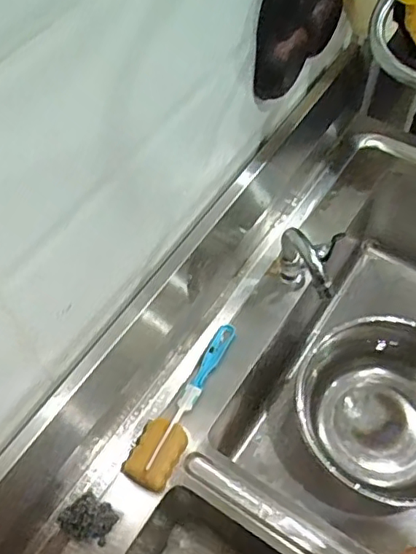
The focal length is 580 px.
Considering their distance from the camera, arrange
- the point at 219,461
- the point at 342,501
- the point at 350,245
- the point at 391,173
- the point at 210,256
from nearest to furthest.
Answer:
the point at 219,461 < the point at 210,256 < the point at 342,501 < the point at 391,173 < the point at 350,245

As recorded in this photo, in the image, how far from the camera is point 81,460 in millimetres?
670

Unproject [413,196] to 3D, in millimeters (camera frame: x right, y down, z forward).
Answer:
(317, -123, 892)

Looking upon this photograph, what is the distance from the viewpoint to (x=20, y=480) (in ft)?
1.968

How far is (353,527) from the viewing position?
0.786 meters

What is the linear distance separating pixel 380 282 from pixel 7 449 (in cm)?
71.5

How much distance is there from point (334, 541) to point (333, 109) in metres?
0.644

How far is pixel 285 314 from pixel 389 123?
409 mm

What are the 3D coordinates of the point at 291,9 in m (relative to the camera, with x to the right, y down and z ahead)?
(0.087, -0.281, 0.611)

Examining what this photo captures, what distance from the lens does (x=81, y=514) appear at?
57.7 centimetres

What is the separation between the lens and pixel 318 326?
3.158 ft

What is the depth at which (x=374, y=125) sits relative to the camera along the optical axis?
0.935m

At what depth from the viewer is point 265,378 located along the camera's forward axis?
0.920 m

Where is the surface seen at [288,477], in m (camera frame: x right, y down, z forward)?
(0.116, 0.289, 0.824)

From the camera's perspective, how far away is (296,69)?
2.167ft

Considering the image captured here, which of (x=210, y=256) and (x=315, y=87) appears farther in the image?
(x=315, y=87)

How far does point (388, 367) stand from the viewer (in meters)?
0.878

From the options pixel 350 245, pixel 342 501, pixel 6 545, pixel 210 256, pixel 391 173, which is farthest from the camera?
pixel 350 245

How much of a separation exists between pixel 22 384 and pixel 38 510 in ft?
0.544

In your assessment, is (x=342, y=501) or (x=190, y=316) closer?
(x=190, y=316)

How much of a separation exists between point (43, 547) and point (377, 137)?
0.741 metres

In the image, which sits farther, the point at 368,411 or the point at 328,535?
the point at 368,411

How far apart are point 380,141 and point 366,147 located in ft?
0.085
